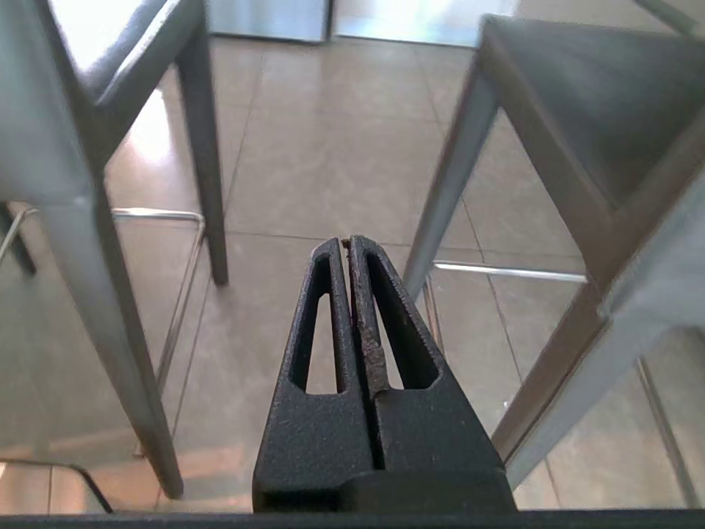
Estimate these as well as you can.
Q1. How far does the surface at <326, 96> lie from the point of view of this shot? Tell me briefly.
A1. Around 1.519 meters.

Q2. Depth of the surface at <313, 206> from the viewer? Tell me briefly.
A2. Approximately 1.127 meters.

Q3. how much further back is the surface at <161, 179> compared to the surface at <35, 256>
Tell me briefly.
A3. The gap is 0.230 meters.

